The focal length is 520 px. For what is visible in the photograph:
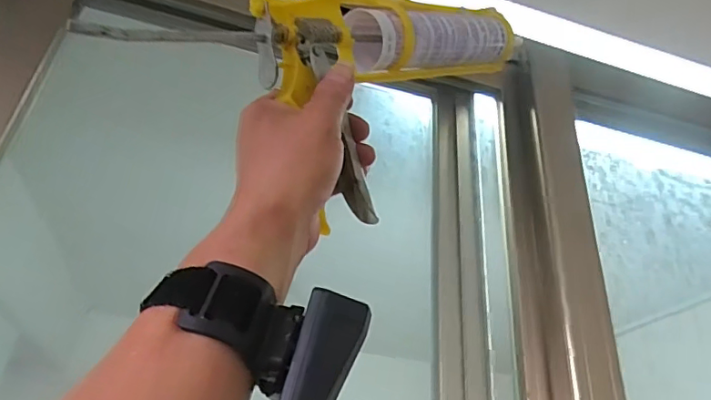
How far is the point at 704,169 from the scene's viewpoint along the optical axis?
1176mm

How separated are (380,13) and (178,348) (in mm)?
278

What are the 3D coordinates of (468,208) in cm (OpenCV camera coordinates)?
(11.8, 0.9, 54.2)

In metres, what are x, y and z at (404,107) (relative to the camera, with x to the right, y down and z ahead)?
(0.059, -0.111, 0.628)

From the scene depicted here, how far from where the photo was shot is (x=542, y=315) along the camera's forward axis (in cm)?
46.9

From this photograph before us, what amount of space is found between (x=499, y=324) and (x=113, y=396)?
0.358 m

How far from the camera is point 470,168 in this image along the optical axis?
56.8 centimetres

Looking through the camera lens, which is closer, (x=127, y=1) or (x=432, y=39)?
(x=432, y=39)

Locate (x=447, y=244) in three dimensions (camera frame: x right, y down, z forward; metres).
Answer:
(0.092, 0.044, 0.517)

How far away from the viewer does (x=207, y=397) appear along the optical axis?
0.211 metres

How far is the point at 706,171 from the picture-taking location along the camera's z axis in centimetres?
117.4

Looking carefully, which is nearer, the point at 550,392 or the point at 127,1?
the point at 550,392

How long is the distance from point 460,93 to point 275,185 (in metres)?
0.399

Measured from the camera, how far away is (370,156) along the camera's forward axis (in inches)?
14.63

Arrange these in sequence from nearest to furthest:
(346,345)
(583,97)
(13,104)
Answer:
(346,345)
(13,104)
(583,97)

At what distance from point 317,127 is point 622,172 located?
1.333 ft

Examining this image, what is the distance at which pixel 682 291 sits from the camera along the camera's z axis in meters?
0.514

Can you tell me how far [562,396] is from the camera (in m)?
0.430

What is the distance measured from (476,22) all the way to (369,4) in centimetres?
13.8

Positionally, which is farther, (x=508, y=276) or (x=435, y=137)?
(x=435, y=137)

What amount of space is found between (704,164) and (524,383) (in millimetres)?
1013

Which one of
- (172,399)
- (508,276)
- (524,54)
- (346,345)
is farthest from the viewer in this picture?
(524,54)

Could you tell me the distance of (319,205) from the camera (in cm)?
29.9
